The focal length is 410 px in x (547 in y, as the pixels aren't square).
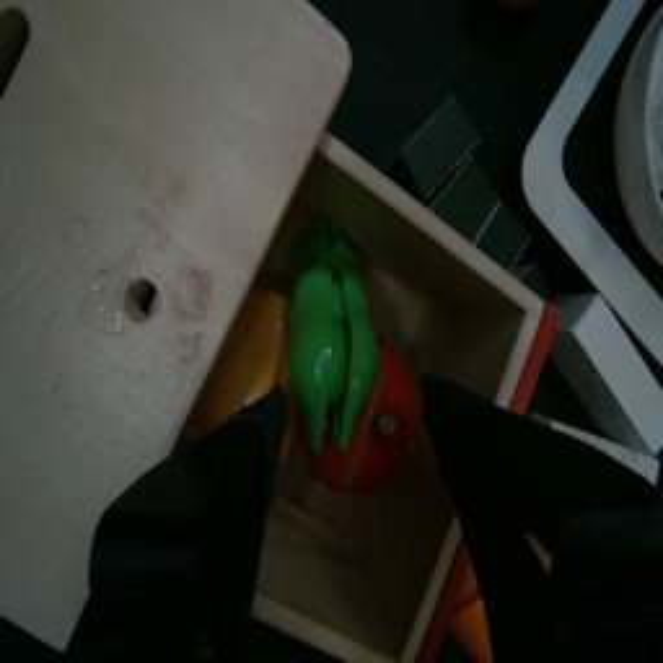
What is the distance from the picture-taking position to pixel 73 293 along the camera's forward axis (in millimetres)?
105

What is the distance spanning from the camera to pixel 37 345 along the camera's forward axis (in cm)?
10.4

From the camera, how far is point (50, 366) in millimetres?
105

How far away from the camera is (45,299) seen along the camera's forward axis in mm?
104
